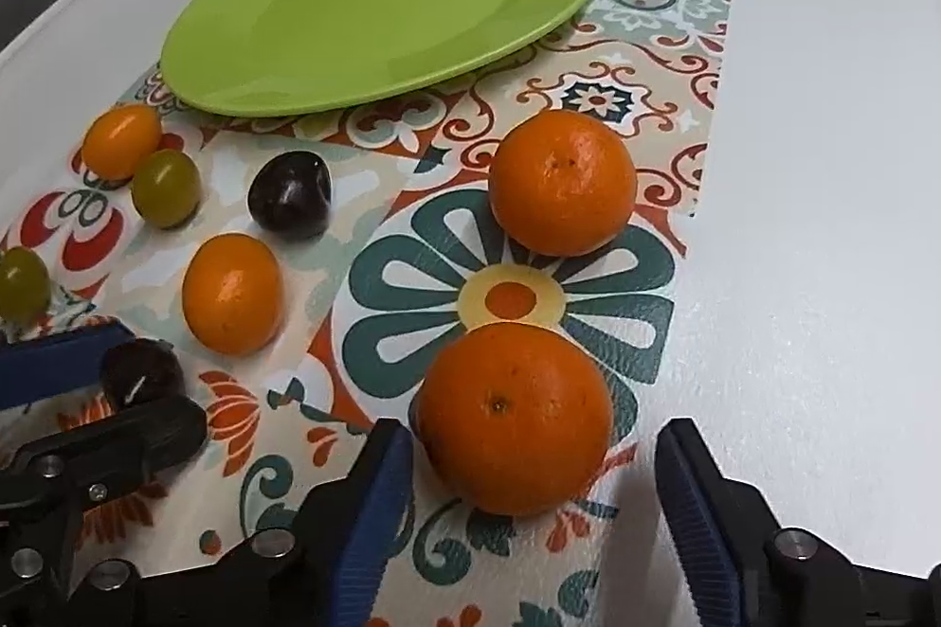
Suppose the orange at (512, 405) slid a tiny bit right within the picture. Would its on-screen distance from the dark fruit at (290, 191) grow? Yes
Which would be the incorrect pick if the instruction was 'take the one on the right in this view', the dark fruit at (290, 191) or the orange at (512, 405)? The dark fruit
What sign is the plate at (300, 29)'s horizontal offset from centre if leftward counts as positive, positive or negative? Positive
